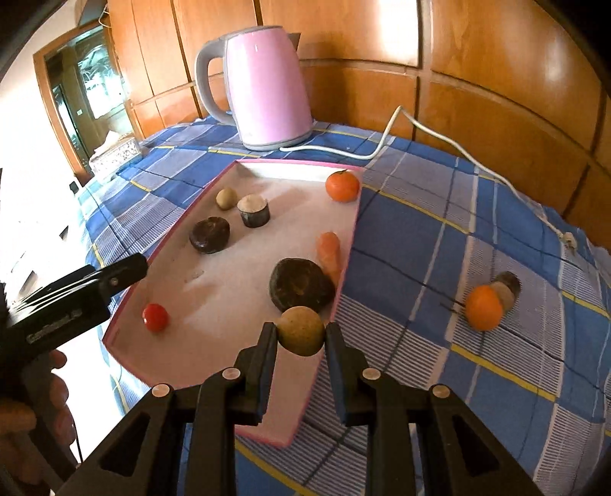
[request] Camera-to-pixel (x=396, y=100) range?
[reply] Approx. 35.0 cm.
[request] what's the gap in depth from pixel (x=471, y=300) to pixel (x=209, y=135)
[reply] Approx. 36.4 cm.
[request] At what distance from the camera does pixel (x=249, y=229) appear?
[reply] Approx. 25.5 cm.
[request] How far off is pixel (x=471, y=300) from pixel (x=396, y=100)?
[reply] Approx. 40.6 cm.
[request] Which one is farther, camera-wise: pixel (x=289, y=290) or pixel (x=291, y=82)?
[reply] Pixel (x=291, y=82).
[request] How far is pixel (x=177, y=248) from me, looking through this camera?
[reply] Approx. 24.0 cm.
